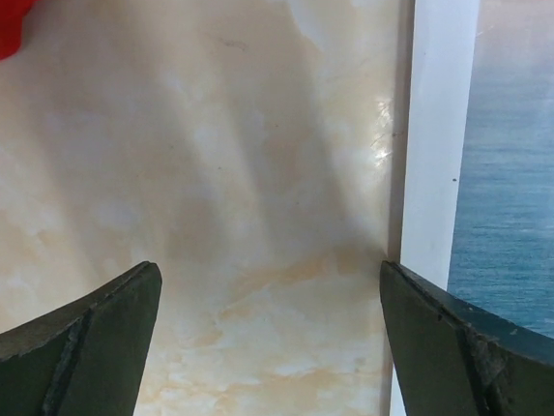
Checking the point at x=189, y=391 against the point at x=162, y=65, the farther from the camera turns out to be the point at x=189, y=391.
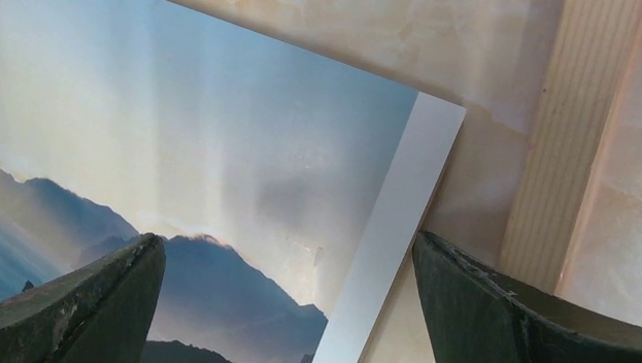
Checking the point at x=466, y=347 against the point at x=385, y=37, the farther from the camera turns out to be the point at x=385, y=37.
